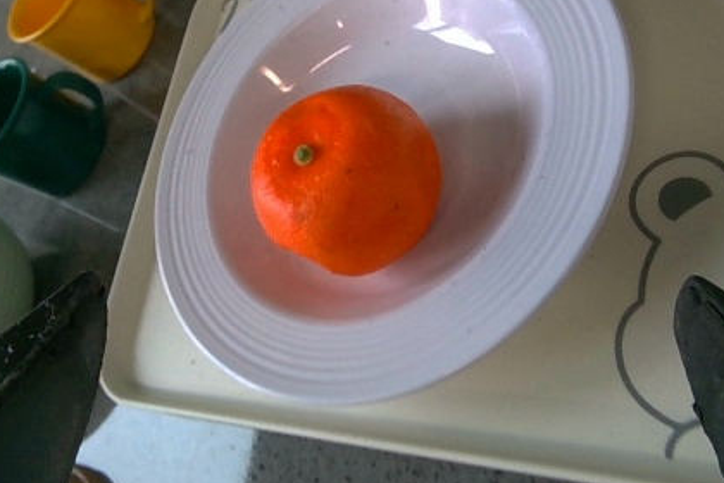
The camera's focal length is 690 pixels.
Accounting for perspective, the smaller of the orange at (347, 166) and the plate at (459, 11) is the orange.
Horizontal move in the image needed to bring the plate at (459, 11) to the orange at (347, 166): left.
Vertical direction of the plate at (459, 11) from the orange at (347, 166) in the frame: up
